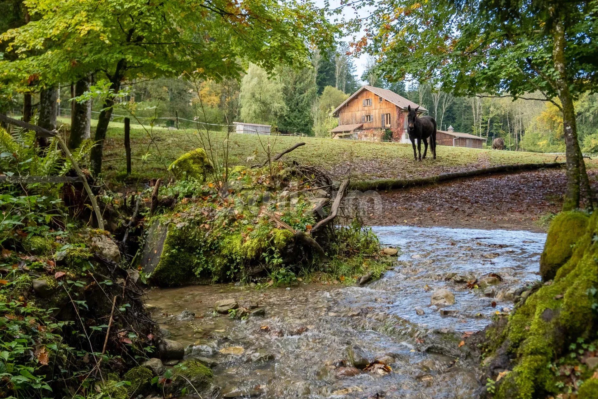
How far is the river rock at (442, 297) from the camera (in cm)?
463.7
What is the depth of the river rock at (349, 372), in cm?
324.4
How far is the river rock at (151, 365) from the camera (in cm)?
321.9
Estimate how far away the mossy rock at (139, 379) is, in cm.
293.4
